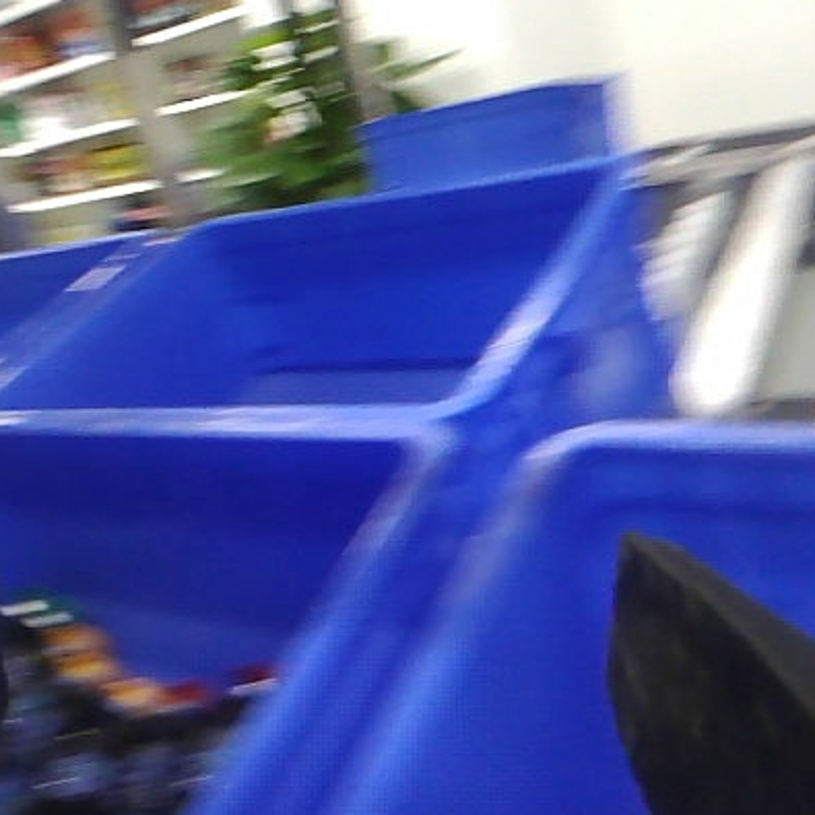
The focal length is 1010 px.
<question>fingertips to the blue crate at (492, 766), forward component along the tool axis only in inches? Tell me briefly.</question>
<answer>Roughly 6.8 inches ahead of the tips.</answer>
<question>Determine, in the wrist camera frame, whether the TCP must shift up or down to point straight at the blue crate at (492, 766). Tell me briefly.</question>
<answer>Down, toward the blue crate at (492, 766).</answer>
<question>Check whether the blue crate at (492, 766) lies right of the TCP. Answer yes or no.</question>
<answer>Yes</answer>
